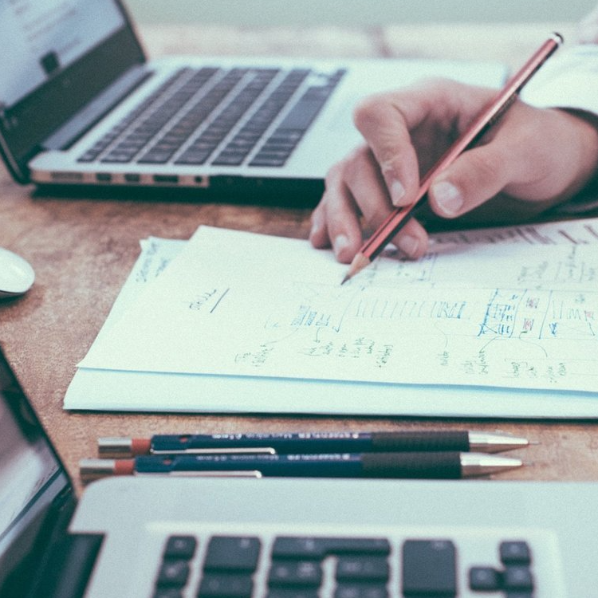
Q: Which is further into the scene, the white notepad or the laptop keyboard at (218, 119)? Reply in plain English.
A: That would be the laptop keyboard.
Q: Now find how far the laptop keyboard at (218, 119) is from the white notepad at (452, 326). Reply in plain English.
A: approx 25.8 cm
